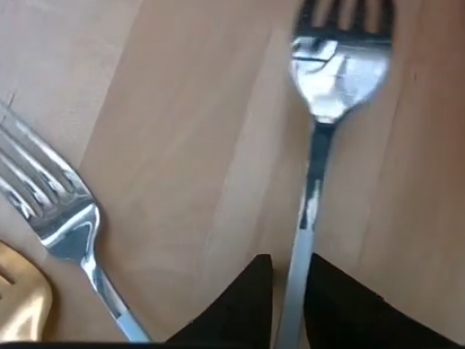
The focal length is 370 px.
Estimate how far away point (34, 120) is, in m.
0.12
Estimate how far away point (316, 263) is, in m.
0.10
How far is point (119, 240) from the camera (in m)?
0.11
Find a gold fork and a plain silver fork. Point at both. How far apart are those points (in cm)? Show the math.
Gold fork: pixel (0, 306), depth ~ 10.7 cm
Plain silver fork: pixel (42, 188), depth ~ 11.6 cm
Offset in the image plane ~ 3.6 cm
Depth offset = 11.6 - 10.7 = 0.9 cm
Distance = sqrt(offset in the image plane**2 + depth offset**2) = sqrt(3.6**2 + 0.9**2) = 3.7 cm
